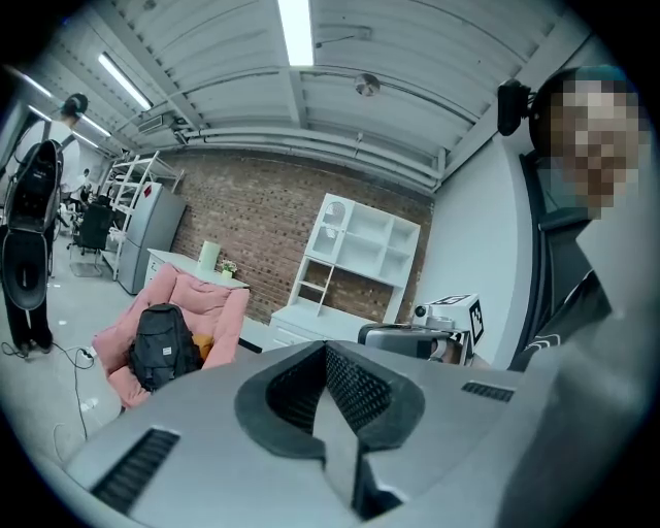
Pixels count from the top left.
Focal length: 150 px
From this vantage point, how far off is point column 283, row 295?
171cm.

From this vantage point, how far off is point column 235, row 134?
161cm.

From this vantage point, how far off is point column 344, row 162?
174cm.

From this vantage point, how far off is point column 444, row 201?
155cm.

From this vantage point, how far off is point column 323, row 159?
181cm.

From this vantage point, how far off is point column 259, row 328?
167cm.

Find out if point column 355, row 170 is farther than 300cm from the camera
Yes or no?
No.

Taking depth into account, what's the distance between point column 344, row 162 and point column 355, row 170?
17cm.

